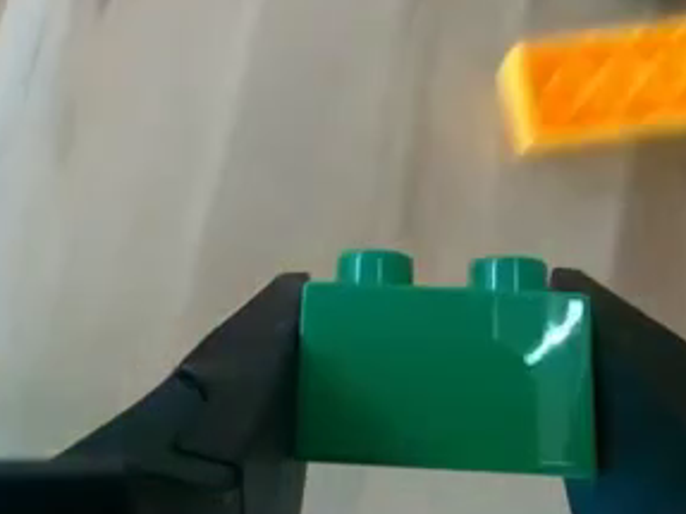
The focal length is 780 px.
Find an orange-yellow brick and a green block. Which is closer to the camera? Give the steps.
Orange-yellow brick: at (615, 84), depth ~ 24.6 cm
Green block: at (443, 371), depth ~ 8.5 cm
Comparison: 8.5 < 24.6
Answer: green block
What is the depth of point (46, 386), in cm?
25.4
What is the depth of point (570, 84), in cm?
24.6
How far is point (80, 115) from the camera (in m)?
0.268
